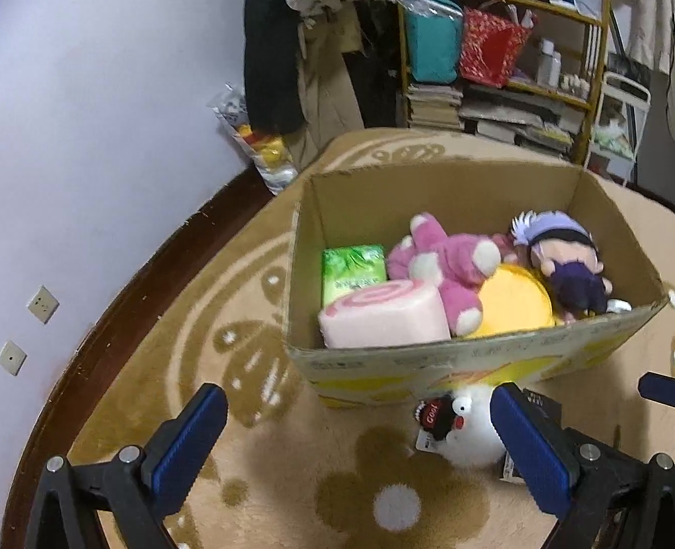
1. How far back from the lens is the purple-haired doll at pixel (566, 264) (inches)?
7.2 inches
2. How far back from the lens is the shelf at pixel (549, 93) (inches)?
28.6 inches
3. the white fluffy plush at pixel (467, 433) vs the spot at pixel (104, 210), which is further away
The spot at pixel (104, 210)
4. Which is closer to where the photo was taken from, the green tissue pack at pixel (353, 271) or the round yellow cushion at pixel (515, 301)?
The round yellow cushion
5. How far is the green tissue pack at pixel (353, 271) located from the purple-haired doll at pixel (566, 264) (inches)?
6.6 inches
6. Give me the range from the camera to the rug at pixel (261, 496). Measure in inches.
6.9 inches
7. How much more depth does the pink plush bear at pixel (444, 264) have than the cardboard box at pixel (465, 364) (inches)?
1.9 inches
